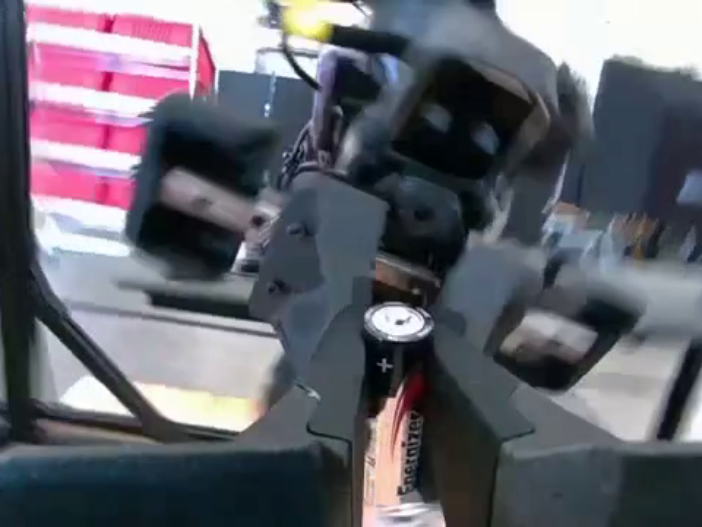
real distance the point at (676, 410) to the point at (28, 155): 1660 mm
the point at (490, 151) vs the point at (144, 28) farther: the point at (144, 28)
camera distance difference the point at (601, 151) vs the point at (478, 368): 1026 mm
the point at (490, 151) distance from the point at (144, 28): 3558 mm
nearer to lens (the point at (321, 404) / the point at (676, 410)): the point at (321, 404)
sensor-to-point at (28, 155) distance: 547 mm
